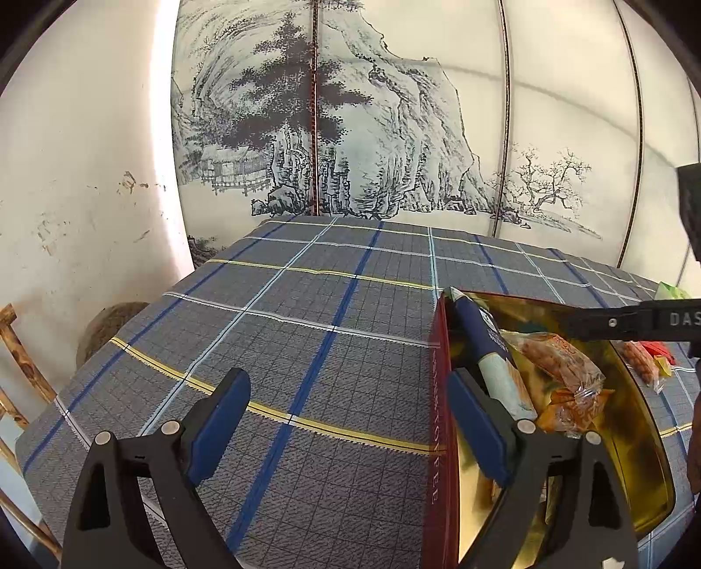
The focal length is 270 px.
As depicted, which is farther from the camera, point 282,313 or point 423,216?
point 423,216

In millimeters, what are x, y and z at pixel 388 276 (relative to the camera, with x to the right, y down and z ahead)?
(53, -29, 359)

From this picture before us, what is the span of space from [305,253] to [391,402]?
0.979ft

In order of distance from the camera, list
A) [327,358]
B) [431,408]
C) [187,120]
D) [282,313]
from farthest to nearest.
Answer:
[187,120]
[282,313]
[327,358]
[431,408]

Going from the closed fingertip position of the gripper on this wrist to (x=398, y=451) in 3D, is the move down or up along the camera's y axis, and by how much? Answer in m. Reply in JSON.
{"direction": "down", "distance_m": 0.066}

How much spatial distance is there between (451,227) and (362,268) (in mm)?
420

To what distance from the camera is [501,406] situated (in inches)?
3.04

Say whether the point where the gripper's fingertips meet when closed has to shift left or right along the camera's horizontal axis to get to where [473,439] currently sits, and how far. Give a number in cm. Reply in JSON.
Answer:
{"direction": "right", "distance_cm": 4.3}

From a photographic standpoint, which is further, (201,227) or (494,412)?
(201,227)

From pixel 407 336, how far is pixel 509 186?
0.595 m

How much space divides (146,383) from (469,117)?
786 millimetres

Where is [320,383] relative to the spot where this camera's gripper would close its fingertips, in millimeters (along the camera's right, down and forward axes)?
(-22, 32, 73)

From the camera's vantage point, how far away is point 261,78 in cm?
51.2

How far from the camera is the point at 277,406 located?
18.2 centimetres

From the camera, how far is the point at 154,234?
0.748 metres

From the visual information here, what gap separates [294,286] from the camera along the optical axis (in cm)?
33.5

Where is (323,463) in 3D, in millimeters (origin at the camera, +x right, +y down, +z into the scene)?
(-16, 104, 146)

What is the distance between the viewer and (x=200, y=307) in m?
0.289

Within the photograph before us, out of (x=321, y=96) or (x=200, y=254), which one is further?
(x=200, y=254)

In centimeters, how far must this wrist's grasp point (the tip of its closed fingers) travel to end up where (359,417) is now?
6.9

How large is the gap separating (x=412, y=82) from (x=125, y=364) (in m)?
0.762

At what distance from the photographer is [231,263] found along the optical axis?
39.5 centimetres

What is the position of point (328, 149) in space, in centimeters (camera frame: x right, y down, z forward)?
(-5.2, -37.8, 61.6)

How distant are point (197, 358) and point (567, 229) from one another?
2.888 feet

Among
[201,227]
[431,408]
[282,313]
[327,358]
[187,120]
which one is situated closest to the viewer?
[431,408]

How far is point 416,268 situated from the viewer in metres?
0.385

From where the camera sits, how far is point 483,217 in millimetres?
642
